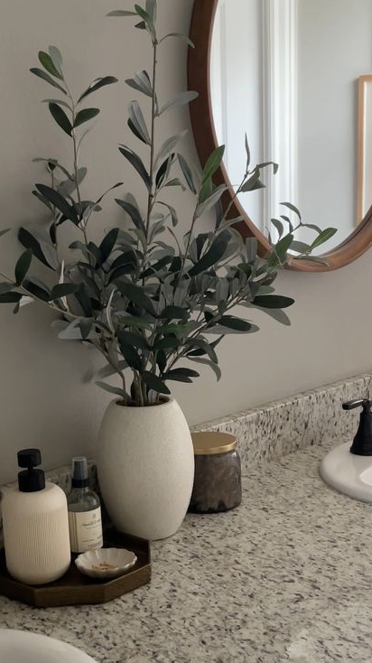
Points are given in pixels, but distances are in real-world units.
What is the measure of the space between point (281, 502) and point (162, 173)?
52cm

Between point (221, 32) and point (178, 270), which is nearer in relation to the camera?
point (178, 270)

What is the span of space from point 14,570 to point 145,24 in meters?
0.70

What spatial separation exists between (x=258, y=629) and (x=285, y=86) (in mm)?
966

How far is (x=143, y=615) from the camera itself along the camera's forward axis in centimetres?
107

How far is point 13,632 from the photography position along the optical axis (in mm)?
980

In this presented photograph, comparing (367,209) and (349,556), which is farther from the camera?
(367,209)

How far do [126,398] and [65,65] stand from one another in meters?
0.46

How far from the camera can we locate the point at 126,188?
1414 millimetres

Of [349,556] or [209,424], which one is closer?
[349,556]

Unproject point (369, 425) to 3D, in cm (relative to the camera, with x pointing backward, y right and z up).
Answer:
(-161, 31, -16)

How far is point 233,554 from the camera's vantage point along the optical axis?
49.3 inches

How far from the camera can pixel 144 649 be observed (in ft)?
3.25

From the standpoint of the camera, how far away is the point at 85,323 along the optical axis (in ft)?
3.97

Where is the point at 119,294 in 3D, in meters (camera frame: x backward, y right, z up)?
(-1.26, -0.09, 0.05)

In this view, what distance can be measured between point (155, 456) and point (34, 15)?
0.60 meters

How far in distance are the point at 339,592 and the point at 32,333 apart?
53 centimetres

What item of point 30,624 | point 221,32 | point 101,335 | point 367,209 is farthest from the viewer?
point 367,209

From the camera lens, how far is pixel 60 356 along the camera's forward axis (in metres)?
1.34

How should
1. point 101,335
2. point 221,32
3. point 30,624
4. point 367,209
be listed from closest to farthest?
1. point 30,624
2. point 101,335
3. point 221,32
4. point 367,209

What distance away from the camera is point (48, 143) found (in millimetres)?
1304

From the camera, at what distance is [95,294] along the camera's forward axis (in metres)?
1.24

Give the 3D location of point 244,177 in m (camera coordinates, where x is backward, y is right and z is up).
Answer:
(-1.54, 0.09, 0.24)
